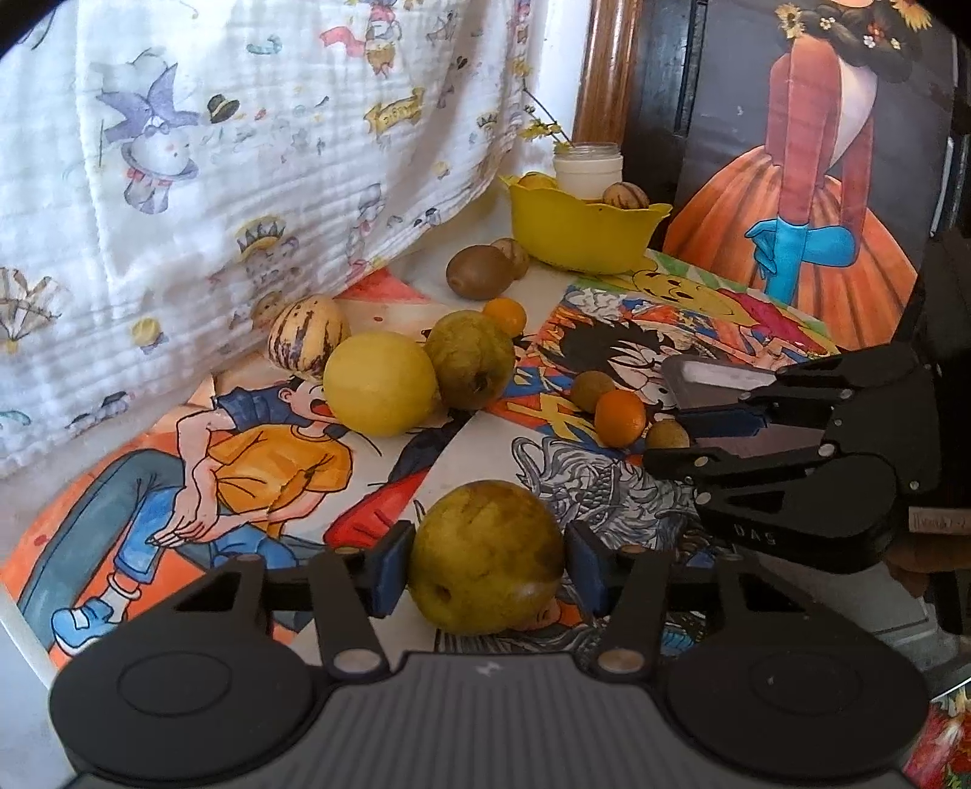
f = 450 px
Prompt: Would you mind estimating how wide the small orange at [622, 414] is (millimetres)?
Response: 29 mm

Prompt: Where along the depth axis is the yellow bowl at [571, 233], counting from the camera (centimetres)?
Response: 45.7 cm

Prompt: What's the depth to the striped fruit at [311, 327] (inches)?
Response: 9.2 in

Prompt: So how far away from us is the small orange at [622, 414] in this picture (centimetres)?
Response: 23.8 cm

